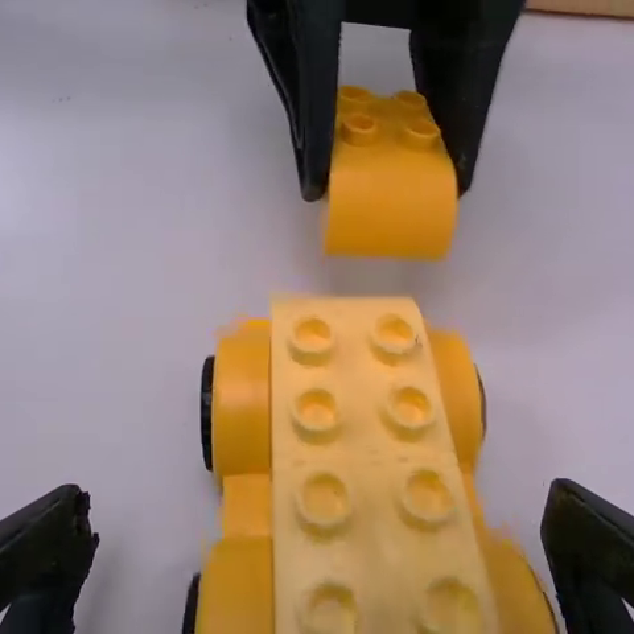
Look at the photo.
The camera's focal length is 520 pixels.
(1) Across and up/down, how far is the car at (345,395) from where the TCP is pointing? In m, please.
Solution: Right: 0.005 meters and up: 0.019 meters
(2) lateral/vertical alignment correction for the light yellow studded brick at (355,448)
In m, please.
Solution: Right: 0.007 meters and up: 0.015 meters
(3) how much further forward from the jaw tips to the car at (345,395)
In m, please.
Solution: 0.010 meters
